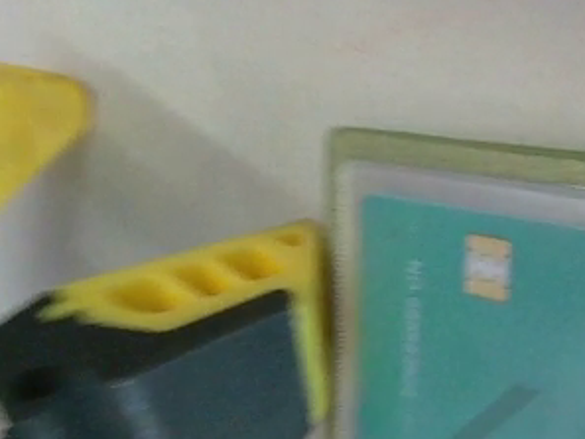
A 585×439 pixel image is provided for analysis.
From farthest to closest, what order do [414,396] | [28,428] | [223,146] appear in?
[223,146] → [414,396] → [28,428]

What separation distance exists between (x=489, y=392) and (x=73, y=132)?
0.15m

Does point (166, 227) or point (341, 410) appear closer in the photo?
point (341, 410)

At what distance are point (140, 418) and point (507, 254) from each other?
2.82 inches

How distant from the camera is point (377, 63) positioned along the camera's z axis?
0.528ft

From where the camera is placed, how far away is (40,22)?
251 mm

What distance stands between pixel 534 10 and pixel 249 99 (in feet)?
0.26

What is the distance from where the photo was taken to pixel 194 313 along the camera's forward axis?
13.4 centimetres

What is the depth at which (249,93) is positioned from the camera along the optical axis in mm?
190

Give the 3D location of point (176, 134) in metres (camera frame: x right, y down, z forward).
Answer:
(-0.030, -0.022, 0.212)

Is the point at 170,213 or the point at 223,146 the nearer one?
the point at 223,146

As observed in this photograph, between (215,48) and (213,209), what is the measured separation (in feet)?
0.14

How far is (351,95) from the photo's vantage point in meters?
0.17

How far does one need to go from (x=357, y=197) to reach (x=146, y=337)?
0.202 ft

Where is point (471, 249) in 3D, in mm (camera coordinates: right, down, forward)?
(36, 6, 151)

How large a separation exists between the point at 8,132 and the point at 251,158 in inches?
2.96

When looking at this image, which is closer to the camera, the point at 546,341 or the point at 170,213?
the point at 546,341

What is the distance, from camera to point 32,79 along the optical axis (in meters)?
0.23

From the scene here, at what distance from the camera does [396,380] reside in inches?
6.72

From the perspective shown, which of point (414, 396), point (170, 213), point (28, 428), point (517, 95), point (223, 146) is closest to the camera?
point (28, 428)

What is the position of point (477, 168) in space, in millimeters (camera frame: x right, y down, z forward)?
(36, -10, 147)

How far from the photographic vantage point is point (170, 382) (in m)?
0.12

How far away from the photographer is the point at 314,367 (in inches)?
5.99
